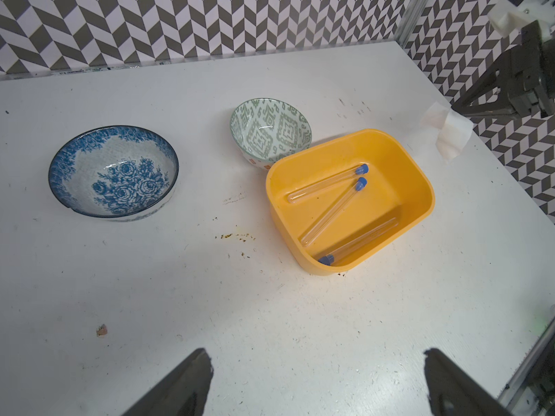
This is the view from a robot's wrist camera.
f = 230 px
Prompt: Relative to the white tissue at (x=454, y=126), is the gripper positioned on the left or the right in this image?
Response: left

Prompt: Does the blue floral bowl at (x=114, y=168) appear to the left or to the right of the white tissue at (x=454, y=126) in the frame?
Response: left

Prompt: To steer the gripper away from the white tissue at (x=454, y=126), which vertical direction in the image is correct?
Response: down

